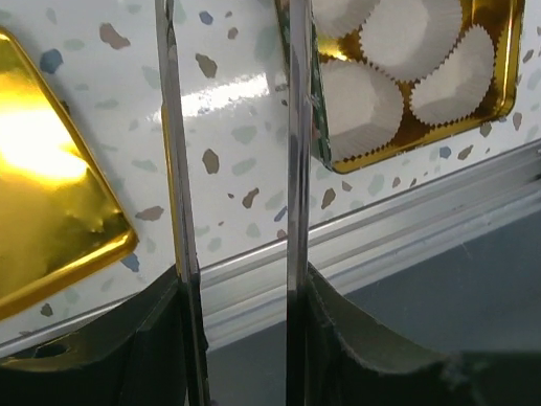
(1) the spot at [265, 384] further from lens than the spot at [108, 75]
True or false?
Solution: true
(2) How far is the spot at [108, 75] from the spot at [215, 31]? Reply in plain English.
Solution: Best guess: 7.7 cm.
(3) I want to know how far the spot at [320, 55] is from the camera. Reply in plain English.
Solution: 28.5 cm or so.
